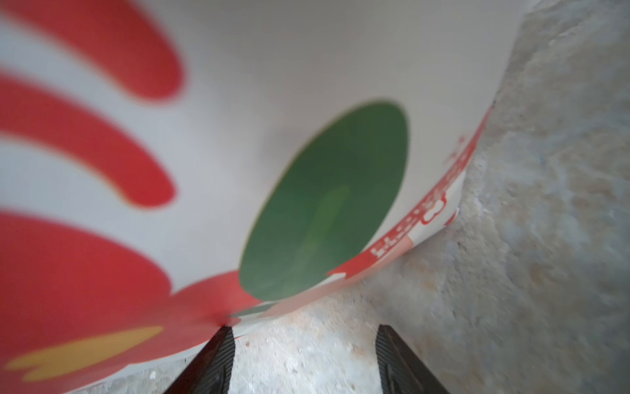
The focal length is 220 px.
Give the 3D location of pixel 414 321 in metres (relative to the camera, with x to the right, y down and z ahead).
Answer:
(0.066, 0.061, 0.131)

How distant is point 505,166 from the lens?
0.130 metres

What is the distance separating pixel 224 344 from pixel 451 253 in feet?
0.424

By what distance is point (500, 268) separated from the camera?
0.393 ft

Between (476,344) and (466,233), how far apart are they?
5.5cm

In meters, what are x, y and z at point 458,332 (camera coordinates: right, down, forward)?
(0.085, 0.061, 0.121)

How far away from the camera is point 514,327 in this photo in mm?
112

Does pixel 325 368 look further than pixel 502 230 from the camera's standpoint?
Yes

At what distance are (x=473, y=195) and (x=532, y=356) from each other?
7.9cm

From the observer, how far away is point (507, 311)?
114mm

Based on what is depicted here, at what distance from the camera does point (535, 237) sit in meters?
0.117

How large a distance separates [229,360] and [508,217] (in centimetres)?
15.7

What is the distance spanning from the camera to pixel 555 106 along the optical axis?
12.7 centimetres

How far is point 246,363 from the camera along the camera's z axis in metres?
0.172

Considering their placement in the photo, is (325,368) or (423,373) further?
(325,368)

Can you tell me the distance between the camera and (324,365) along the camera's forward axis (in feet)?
0.482

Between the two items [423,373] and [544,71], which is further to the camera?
[544,71]
